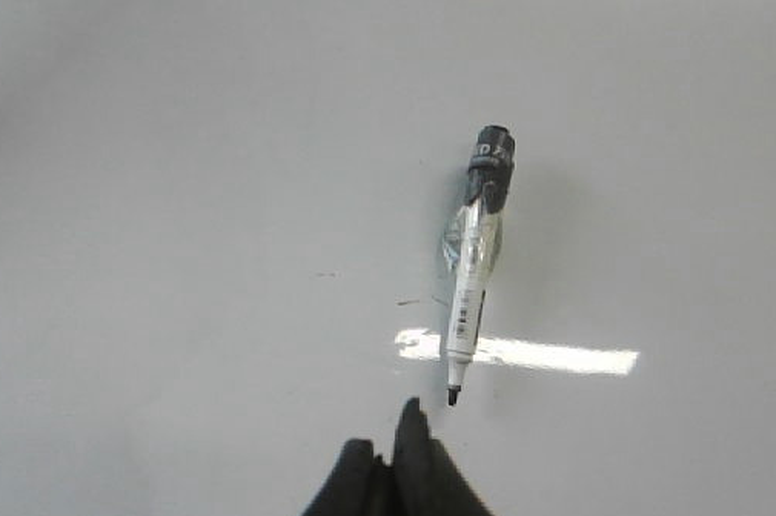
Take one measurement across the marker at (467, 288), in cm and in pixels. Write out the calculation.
True size ≈ 13.7 cm
Opposite edges: (449, 402), (494, 126)
Size in pixels = √((494 − 449)² + (402 − 126)²) = 280 px
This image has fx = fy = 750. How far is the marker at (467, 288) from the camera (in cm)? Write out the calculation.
Depth = focal length × true size ÷ size in pixels = 750 × 13.7 ÷ 280 = 36.7 cm
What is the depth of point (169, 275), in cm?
38.2
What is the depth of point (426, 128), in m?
0.40
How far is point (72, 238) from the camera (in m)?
0.38
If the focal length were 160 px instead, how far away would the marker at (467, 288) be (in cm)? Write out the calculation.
Depth = focal length × true size ÷ size in pixels = 160 × 13.7 ÷ 280 = 7.8 cm
